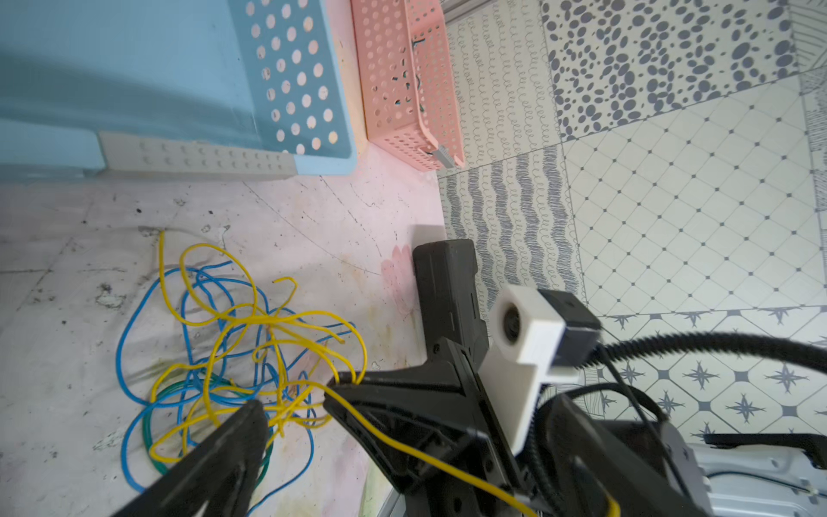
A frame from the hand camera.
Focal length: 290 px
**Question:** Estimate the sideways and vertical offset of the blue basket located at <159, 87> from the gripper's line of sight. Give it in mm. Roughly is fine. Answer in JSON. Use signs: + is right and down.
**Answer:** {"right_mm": -151, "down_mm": -92}

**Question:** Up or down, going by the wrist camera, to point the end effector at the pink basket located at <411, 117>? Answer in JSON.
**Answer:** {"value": "up"}

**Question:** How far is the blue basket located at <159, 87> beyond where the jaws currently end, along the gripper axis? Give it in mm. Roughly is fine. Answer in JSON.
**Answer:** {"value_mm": 138}

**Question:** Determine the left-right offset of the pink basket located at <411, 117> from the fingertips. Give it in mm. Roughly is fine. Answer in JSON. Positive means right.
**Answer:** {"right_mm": 5}

